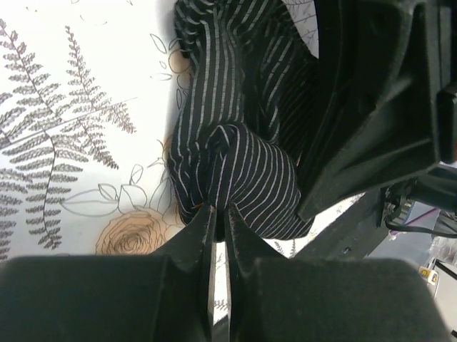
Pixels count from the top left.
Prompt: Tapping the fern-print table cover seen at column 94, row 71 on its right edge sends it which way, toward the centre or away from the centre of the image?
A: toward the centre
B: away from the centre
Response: B

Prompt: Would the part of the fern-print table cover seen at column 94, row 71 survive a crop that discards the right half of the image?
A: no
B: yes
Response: B

